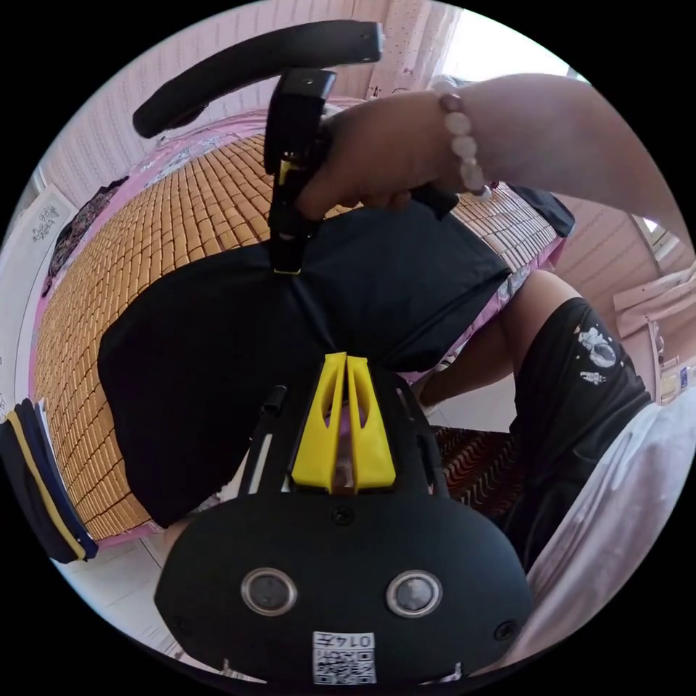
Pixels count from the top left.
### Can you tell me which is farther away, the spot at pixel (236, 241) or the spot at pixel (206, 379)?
The spot at pixel (236, 241).

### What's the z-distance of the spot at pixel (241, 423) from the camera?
Around 18.4 cm.

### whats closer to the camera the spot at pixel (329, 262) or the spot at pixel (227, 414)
The spot at pixel (227, 414).

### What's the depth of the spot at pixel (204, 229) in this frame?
Around 26.1 cm.

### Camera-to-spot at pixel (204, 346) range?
Around 19.9 cm.

